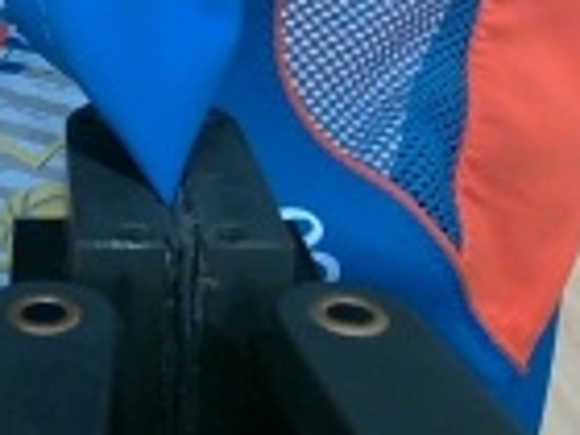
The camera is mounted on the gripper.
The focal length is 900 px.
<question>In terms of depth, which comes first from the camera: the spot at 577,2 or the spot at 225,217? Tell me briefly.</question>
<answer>The spot at 225,217, by the look of it.</answer>
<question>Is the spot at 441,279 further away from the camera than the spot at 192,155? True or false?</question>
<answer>true</answer>
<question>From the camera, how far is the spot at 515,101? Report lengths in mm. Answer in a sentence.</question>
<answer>I'd estimate 143mm.</answer>
